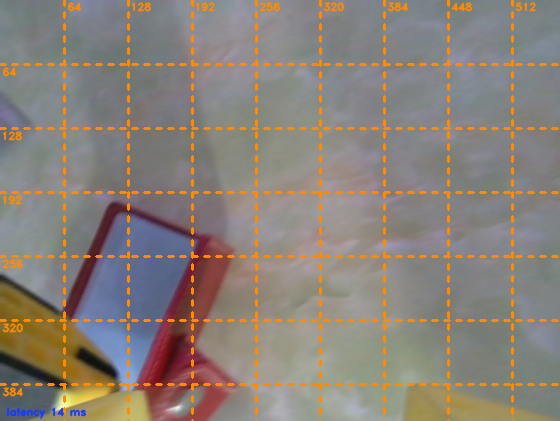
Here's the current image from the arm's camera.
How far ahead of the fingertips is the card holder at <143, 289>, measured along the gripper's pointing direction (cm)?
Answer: 12.1 centimeters
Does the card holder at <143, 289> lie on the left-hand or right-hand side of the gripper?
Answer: left
